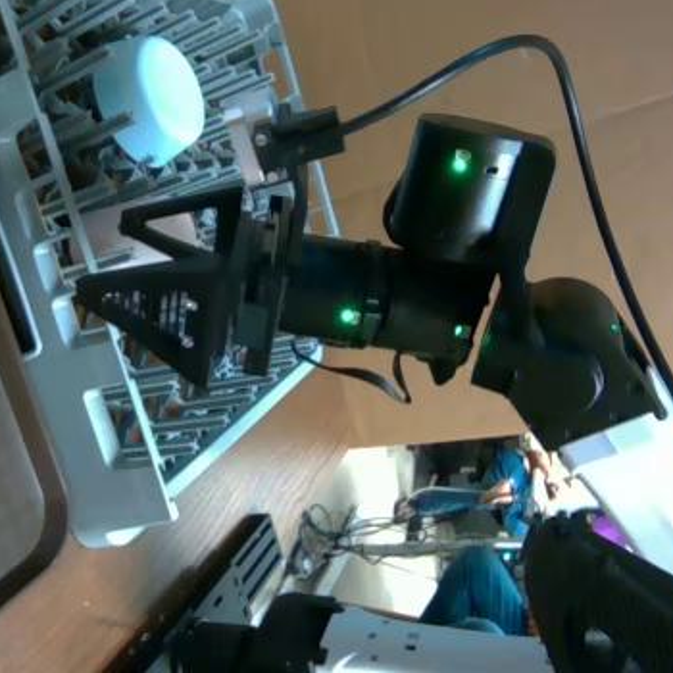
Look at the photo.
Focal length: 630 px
Estimate how far the dishwasher rack at [6, 39] sits to the left or right of the gripper tips.
[A] left 6.3 inches
[B] right 6.3 inches
Answer:
A
What's the approach-axis offset to the dishwasher rack at [6, 39] from the fingertips?
[A] 15.2 inches
[B] 8.7 inches
[C] 26.6 inches
Answer:
A
Using the camera on my hand, how far up or down is the dishwasher rack at [6, 39] from where I point?
[A] up 2.5 inches
[B] down 2.5 inches
Answer:
A
